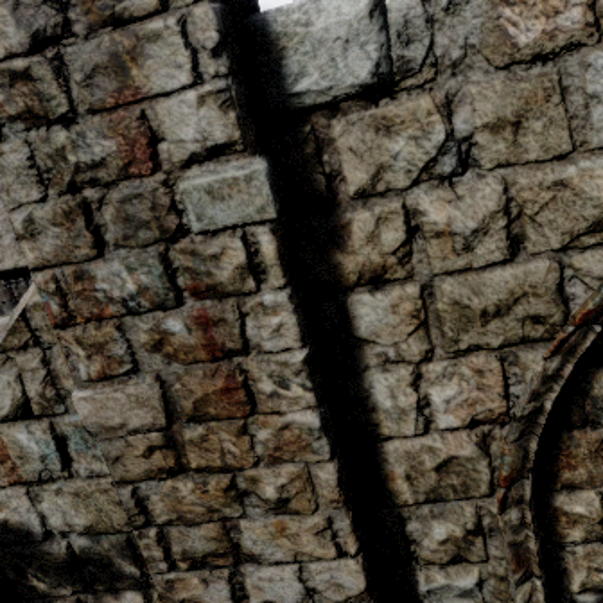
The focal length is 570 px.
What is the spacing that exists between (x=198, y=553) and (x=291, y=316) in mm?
1641

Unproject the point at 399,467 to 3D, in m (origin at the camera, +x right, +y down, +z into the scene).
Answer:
(0.56, 0.96, 3.53)

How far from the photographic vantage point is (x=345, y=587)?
137 inches

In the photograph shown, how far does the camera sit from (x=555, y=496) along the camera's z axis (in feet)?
12.6

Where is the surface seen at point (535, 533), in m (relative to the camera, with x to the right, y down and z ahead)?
(1.40, 1.39, 3.74)

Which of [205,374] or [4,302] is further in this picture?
[4,302]

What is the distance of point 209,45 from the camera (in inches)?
92.2

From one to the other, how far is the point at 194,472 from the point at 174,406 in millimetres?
428

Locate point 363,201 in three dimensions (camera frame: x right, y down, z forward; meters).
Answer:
(0.31, -0.51, 2.91)

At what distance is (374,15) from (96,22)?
1.24 meters

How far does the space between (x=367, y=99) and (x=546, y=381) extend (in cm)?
179

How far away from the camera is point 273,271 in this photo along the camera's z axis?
8.96 ft

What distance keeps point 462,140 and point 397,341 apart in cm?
111

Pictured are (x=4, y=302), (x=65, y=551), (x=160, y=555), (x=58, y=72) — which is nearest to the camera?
(x=58, y=72)

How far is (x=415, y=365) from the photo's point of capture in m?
3.26

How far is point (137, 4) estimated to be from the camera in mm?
2293

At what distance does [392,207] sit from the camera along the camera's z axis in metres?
2.91

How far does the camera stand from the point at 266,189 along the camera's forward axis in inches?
100

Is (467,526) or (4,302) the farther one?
(4,302)

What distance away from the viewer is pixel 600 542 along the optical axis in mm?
3949

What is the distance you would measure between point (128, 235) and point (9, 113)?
78 centimetres

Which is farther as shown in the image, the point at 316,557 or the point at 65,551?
the point at 65,551

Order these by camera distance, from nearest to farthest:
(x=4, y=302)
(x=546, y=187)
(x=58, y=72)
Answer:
1. (x=58, y=72)
2. (x=546, y=187)
3. (x=4, y=302)
